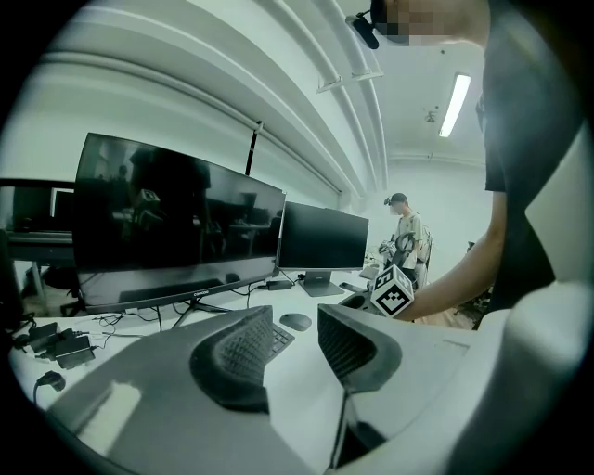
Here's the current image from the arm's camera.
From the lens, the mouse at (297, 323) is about 44 cm away.
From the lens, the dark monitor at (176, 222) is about 27 cm away.
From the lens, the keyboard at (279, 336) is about 35 cm away.
